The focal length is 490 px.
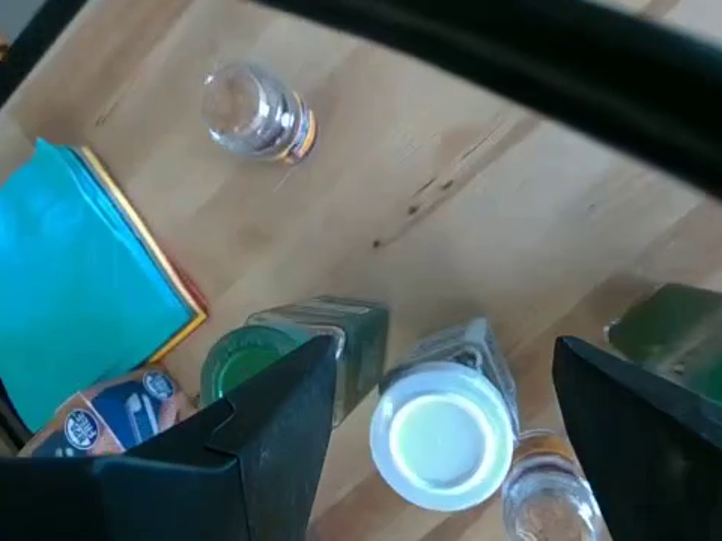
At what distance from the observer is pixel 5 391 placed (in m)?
0.31

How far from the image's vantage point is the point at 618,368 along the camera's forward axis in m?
0.08

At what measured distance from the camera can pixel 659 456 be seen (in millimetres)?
66

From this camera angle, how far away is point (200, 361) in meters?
0.29

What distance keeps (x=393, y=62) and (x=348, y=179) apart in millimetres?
65

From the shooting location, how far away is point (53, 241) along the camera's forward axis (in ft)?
0.95

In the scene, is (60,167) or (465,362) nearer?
(465,362)

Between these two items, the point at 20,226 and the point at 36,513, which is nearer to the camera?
the point at 36,513

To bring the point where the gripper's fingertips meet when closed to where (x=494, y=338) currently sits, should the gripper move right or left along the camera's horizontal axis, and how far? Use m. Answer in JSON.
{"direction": "right", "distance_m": 0.047}

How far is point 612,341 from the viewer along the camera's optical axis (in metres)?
0.22

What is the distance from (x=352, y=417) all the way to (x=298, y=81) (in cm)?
18.6

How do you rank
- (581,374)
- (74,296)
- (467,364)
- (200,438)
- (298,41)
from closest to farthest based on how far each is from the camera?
1. (200,438)
2. (581,374)
3. (467,364)
4. (298,41)
5. (74,296)

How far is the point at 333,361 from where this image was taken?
10.1 cm

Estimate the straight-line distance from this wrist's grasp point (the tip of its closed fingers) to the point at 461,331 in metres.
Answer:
0.12

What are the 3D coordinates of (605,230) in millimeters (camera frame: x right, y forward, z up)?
(121, 231, 20)

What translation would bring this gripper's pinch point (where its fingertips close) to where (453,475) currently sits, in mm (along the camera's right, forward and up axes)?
(9, 39, -44)

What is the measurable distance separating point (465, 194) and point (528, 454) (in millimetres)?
130

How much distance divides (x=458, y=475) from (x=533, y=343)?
11.6 cm

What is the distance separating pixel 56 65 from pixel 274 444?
328 mm

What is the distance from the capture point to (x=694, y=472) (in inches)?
2.32

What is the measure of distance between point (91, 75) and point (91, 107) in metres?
0.02

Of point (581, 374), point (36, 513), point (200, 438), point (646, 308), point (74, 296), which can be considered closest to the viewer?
point (36, 513)

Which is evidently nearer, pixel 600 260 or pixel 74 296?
pixel 600 260

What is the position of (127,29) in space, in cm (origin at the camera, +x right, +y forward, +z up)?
(-13.5, 29.5, 14.1)

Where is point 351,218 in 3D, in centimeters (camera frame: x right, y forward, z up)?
(-0.5, 26.5, 2.8)

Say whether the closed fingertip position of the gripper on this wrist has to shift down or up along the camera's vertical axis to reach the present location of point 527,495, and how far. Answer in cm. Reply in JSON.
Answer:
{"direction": "down", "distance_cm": 7.4}

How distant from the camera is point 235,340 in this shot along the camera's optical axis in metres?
0.17
